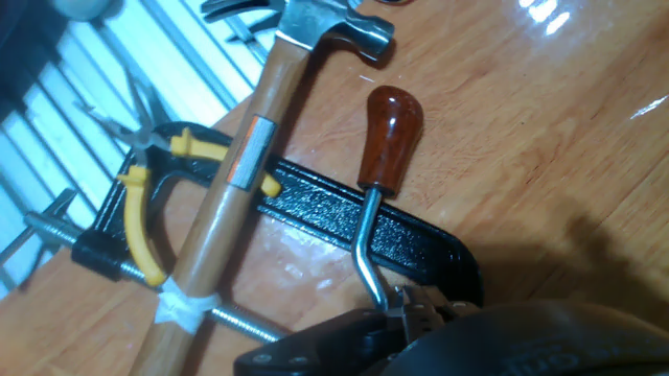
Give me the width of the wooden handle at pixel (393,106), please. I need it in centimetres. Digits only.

3.5

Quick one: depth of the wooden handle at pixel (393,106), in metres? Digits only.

0.330

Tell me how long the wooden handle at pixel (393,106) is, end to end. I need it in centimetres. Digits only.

7.5

